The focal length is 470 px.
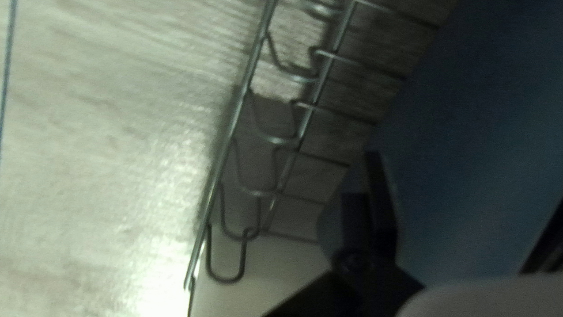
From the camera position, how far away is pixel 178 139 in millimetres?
250

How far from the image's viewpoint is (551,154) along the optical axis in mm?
171

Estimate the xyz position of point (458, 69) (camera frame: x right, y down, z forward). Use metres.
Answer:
(0.069, -0.035, 0.179)

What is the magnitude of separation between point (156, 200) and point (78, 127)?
5.4 cm

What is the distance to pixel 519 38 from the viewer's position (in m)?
0.164

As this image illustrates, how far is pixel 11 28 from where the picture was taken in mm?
220

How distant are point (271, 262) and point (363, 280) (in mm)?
163

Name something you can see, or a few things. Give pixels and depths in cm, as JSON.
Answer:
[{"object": "cup", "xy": [502, 101], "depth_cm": 16.9}]

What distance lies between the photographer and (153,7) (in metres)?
0.217

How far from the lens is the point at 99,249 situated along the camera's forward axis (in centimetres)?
28.2

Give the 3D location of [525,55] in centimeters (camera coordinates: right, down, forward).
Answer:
(8.8, -3.7, 16.4)

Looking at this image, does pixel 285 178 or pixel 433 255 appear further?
pixel 285 178

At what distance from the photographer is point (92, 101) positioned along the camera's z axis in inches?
9.37

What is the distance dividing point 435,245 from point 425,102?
5.8cm

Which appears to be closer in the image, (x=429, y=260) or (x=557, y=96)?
(x=557, y=96)

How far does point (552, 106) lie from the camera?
164mm

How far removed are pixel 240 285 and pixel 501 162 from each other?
136 mm
